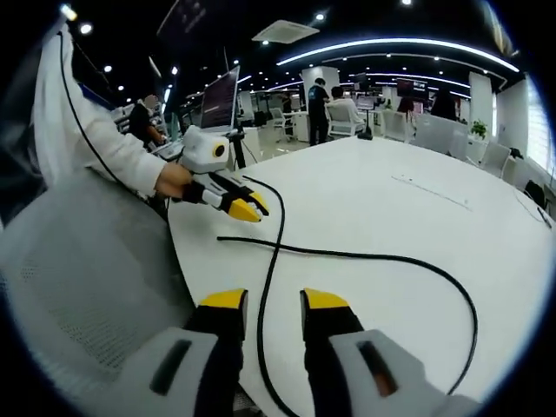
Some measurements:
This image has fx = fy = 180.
1. Who's farther from the camera here, the surface at column 386, row 197 or the surface at column 367, row 138?
The surface at column 367, row 138.
2. Camera distance of the surface at column 163, row 255 (centimetres)?
29.6 cm.
3. Say whether the surface at column 325, row 56 sits closer to the lens than the surface at column 165, row 188 does.
No.
4. For this image, determine the depth of the surface at column 136, row 248. Give it in centimetres.
24.0 cm.
5. Checking: how far is the surface at column 237, row 215 from my camera right now (centimetres)?
27.0 cm.
